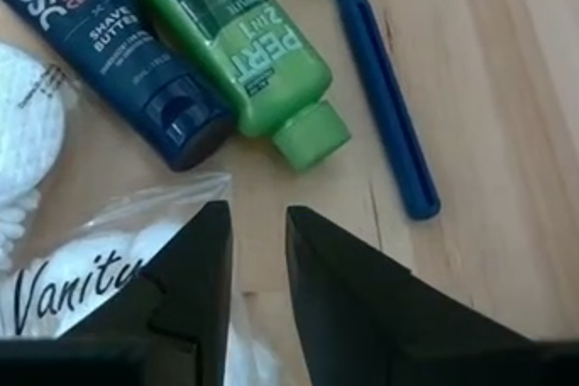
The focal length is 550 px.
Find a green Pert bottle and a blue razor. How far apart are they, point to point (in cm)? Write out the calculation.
Green Pert bottle: at (239, 34), depth ≈ 18.0 cm
Blue razor: at (374, 75), depth ≈ 19.9 cm
Offset across the image ≈ 5.1 cm
Depth offset = 19.9 - 18.0 = 1.9 cm
Straight-line distance = sqrt(offset across the image^2 + depth offset^2) = sqrt(5.1^2 + 1.9^2) = 5.4 cm
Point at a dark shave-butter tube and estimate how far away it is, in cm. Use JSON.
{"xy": [114, 41], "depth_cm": 17.8}
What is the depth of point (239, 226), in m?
0.186
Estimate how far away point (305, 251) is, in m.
0.090
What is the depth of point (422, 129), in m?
0.203
